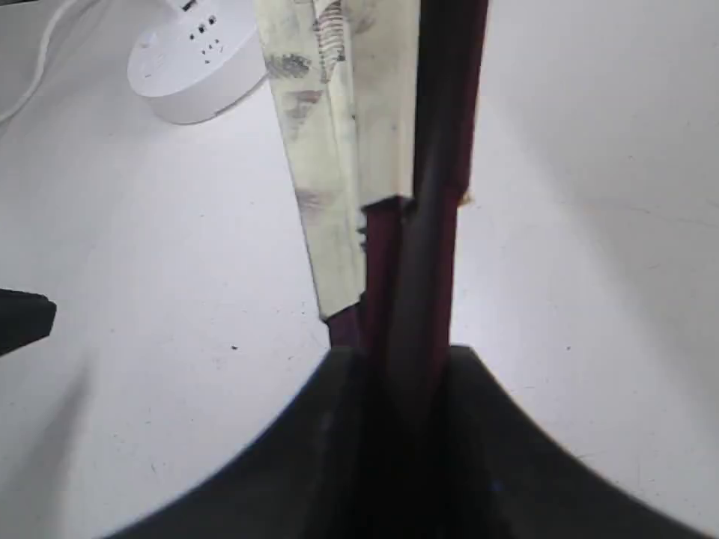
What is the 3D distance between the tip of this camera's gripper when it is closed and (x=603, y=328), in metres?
0.181

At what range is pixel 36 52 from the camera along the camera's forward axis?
2.447 feet

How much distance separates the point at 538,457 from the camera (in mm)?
79

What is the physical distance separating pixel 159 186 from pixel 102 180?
0.073 m

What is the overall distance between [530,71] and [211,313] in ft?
0.752

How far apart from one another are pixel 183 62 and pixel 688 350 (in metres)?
0.401

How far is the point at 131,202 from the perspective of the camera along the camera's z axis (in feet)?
1.679

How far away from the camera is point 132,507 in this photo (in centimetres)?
37.0

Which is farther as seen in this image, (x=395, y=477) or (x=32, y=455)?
(x=32, y=455)

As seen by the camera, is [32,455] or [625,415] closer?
[625,415]

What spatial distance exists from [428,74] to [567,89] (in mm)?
269

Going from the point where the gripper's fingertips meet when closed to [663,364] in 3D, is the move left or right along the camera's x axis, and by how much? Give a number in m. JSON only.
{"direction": "right", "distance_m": 0.110}

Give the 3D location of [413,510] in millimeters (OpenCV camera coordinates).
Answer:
(9, 38, 110)

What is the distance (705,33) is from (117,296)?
383 millimetres

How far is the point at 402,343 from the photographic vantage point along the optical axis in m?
0.108

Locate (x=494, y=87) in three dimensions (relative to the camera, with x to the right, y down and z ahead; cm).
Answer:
(7.6, -10.2, 37.3)

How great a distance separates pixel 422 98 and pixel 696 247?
0.696 feet

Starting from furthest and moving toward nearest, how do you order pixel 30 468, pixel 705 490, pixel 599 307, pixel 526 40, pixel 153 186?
pixel 153 186 > pixel 30 468 > pixel 526 40 > pixel 599 307 > pixel 705 490

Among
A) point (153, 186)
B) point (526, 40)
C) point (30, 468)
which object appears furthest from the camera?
point (153, 186)

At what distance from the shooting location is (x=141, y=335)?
1.420 feet

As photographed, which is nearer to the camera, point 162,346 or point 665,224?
point 665,224

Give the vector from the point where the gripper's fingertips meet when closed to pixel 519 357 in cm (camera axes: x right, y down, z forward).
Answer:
(6.2, 1.5, 17.0)

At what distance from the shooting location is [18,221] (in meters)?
0.588

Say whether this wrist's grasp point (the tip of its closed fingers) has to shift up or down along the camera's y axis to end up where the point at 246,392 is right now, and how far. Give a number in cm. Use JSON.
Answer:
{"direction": "down", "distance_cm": 4.1}

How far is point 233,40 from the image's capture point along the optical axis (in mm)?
482

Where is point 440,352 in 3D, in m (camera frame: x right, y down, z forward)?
(0.013, 0.013, 0.109)

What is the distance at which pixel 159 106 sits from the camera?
518 millimetres
